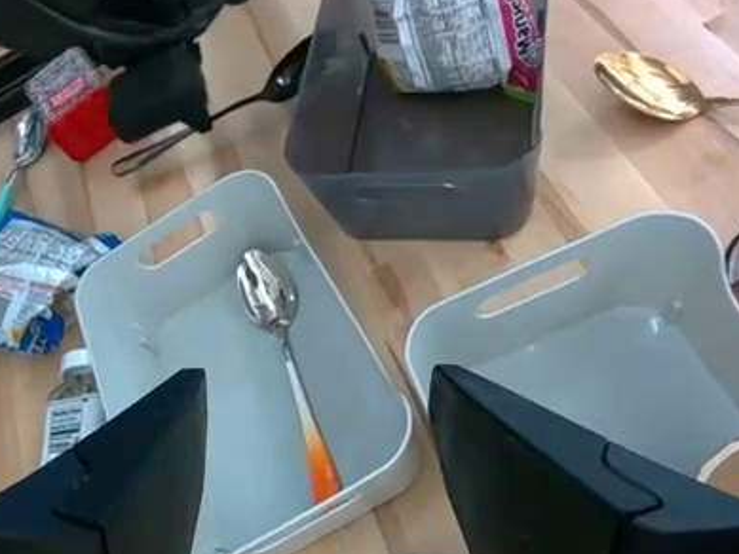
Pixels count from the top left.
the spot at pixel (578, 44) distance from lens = 44.7 centimetres.
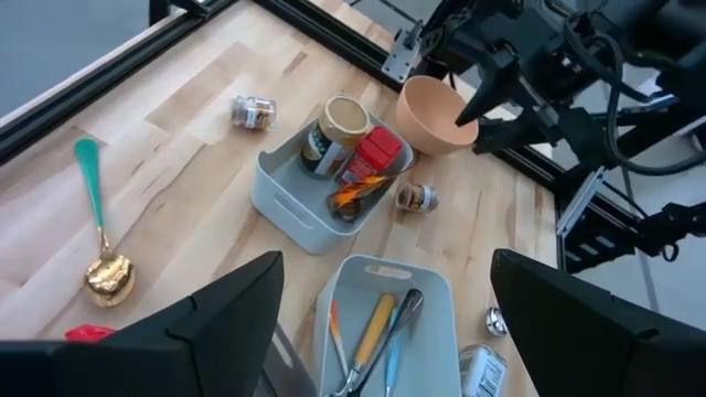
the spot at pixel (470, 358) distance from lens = 43.0 centimetres.
